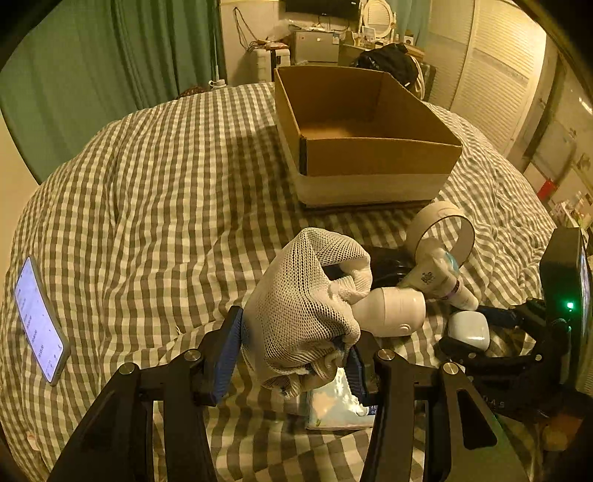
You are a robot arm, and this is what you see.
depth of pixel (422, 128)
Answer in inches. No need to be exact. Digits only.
9
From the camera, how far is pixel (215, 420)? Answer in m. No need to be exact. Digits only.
0.13
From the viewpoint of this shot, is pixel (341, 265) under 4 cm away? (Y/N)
N
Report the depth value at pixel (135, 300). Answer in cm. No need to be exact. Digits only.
20
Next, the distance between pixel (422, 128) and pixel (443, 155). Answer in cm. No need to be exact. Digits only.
9
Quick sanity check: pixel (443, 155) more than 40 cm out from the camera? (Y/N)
N
